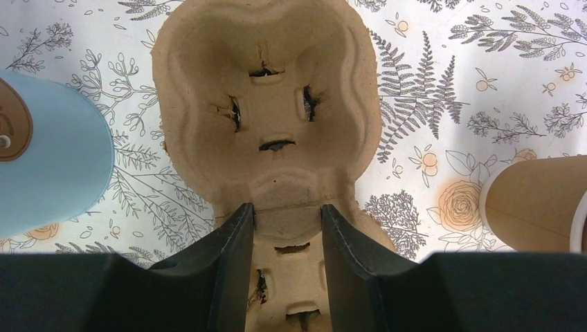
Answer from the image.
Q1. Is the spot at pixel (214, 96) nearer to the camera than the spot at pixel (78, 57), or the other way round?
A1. spot at pixel (214, 96)

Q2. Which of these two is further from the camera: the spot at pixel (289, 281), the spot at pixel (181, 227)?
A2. spot at pixel (181, 227)

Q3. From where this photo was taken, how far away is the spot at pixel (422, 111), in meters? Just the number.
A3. 0.220

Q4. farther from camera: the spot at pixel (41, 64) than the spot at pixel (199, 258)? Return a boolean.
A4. True

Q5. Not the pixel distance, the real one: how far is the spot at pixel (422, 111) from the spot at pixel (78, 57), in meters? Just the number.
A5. 0.255

